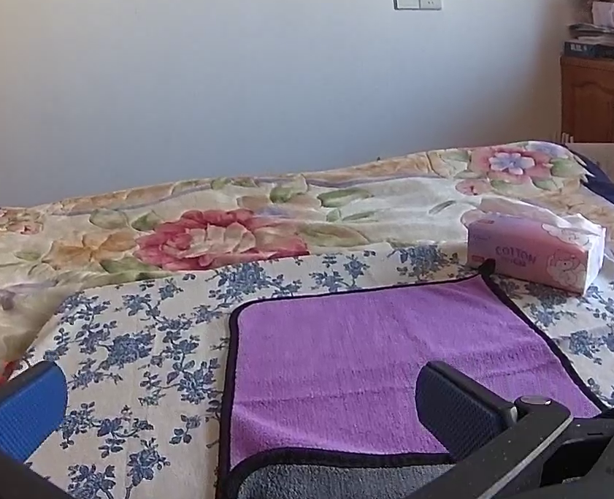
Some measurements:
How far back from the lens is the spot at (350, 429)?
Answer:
around 37.5 cm
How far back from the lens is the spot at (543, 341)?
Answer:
around 45.6 cm
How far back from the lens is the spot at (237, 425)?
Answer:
around 37.9 cm
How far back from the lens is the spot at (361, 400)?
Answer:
around 40.7 cm
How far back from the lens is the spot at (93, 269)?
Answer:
around 74.2 cm
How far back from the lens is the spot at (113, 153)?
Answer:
around 174.2 cm
